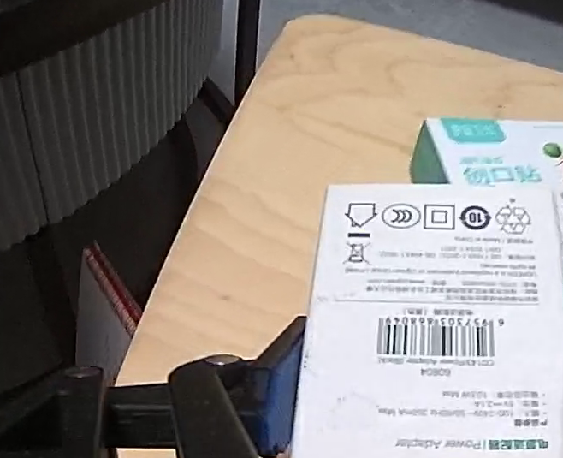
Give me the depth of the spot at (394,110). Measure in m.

0.306 m.

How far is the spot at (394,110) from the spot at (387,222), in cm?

17.4 cm.

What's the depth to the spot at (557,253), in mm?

132 mm.

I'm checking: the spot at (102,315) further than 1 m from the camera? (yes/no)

No.

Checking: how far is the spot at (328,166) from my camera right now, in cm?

27.6 cm.

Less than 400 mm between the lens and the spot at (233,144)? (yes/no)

Yes.

